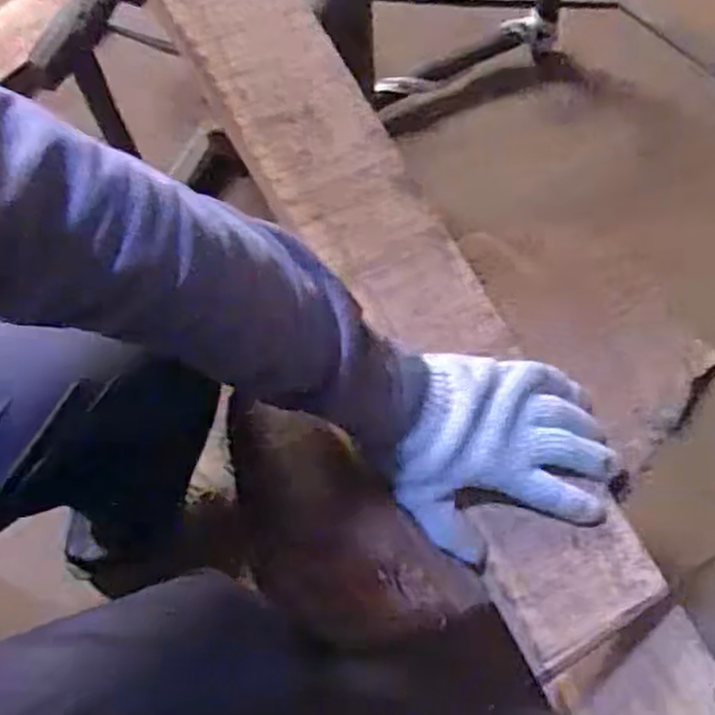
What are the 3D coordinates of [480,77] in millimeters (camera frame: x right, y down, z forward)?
(185, -428, 1100)

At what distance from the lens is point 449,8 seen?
1.194 m

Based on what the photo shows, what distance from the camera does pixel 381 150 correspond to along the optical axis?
59.6 cm

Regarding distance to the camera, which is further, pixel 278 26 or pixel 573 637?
pixel 278 26

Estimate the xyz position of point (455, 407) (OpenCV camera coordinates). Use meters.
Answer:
(0.066, 0.033, 0.499)

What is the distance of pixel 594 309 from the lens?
3.911 ft

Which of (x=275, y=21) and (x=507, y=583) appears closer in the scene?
(x=507, y=583)

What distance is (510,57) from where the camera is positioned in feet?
3.614

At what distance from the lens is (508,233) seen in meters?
1.189

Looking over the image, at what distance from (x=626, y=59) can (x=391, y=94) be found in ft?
1.469

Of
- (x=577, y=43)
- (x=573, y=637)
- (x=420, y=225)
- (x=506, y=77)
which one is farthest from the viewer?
(x=577, y=43)

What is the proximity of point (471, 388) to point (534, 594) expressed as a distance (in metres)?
0.149

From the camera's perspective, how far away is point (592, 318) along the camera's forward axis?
1.192 m

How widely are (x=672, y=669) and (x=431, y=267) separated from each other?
13.06 inches

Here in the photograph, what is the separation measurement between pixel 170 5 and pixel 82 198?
42.0 cm

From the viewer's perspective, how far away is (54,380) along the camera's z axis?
420mm

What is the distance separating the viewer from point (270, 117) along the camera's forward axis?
1.982 feet

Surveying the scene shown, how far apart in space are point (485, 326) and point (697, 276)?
750 mm

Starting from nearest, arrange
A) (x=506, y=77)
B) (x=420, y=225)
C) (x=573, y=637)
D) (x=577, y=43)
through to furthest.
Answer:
(x=573, y=637) < (x=420, y=225) < (x=506, y=77) < (x=577, y=43)

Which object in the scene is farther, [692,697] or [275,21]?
[275,21]

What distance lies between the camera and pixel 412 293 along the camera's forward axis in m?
0.575

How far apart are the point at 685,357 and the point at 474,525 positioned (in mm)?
542

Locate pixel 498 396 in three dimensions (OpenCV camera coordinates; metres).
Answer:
(0.099, 0.027, 0.517)
